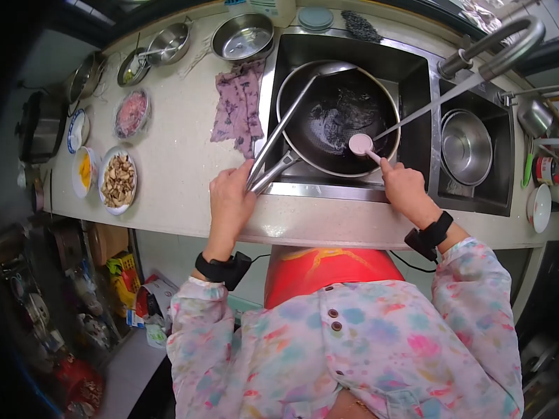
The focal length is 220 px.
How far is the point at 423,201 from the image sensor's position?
0.977ft

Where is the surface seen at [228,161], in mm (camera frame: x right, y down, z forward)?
(-107, -99, 432)

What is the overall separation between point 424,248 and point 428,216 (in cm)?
7.1

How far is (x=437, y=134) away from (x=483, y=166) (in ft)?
0.841

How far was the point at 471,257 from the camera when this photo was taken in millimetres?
218

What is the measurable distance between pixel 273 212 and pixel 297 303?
23.4 centimetres

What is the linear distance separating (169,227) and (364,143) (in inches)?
20.79

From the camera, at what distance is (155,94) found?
0.428m

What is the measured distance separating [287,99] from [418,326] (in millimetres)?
480

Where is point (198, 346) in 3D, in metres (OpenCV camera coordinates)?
(-0.116, 0.179, 0.231)

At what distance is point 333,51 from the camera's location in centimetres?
51.6

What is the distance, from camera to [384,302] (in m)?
0.197

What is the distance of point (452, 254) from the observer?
24.7 centimetres

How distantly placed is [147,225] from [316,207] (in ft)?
1.405

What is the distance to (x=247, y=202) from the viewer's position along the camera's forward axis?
34.5cm

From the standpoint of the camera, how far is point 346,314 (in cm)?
19.7

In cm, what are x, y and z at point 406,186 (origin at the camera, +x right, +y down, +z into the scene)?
(21.5, -4.2, 32.0)

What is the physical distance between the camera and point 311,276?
1.057ft

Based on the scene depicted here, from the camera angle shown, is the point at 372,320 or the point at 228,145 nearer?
the point at 372,320
